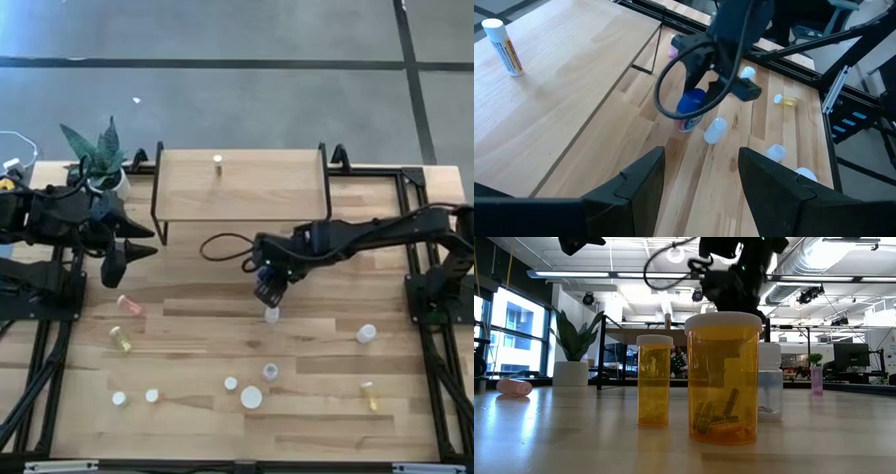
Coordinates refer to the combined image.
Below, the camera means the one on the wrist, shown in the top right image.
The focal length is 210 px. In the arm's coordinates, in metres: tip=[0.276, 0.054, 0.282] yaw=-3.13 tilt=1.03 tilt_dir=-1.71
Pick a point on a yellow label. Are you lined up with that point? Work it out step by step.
Yellow label: pixel (512, 58)
Where the gripper would land if lowered straight down: (660, 223)
Gap right in the image ≈ -0.205 m
Gap up in the image ≈ 0.170 m
Image right, in the arm's axes = (cos(yaw), sin(yaw)) = (cos(-3.13), sin(-3.13)) = (-1.000, -0.012)
Image up, in the arm's axes = (-sin(yaw), cos(yaw)) = (0.012, -1.000)
Move = gap right × image right + gap up × image up = -0.205 × (-1.000, -0.012) + 0.170 × (0.012, -1.000) = (0.207, -0.168) m
Target = tip + move = (0.276, 0.054) + (0.207, -0.168) = (0.483, -0.114) m
Distance to move = √(0.207² + (-0.168)²) = 0.267 m
Lined up (within 0.02 m)? 0.267 ≥ 0.02, so no
